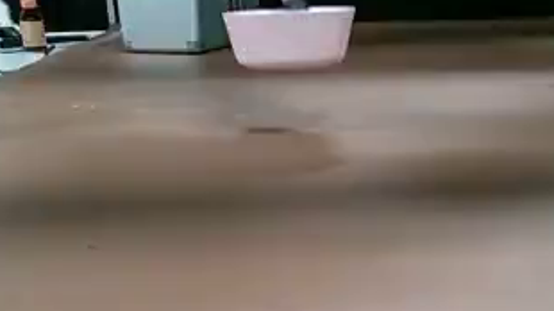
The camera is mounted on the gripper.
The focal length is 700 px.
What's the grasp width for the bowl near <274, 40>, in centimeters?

4.5 cm

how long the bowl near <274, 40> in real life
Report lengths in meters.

0.093 m

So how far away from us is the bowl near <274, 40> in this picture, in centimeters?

54.2 cm

